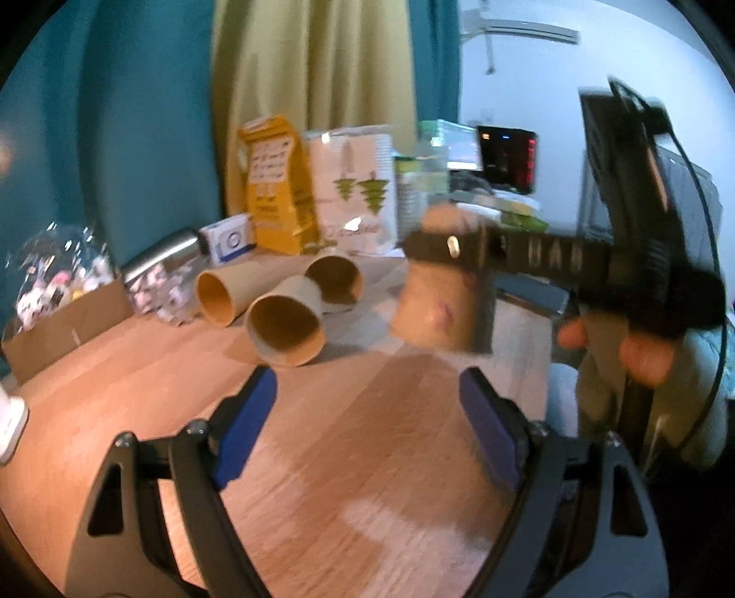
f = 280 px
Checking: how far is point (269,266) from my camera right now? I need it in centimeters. Roughly 47 centimeters
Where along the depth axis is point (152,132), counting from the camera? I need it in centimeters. Roughly 30 centimeters
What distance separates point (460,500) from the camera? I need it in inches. Roughly 5 inches
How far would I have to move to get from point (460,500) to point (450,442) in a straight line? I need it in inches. Roughly 2 inches
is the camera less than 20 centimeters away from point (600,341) Yes
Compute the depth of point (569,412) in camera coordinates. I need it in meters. Roughly 0.19 meters
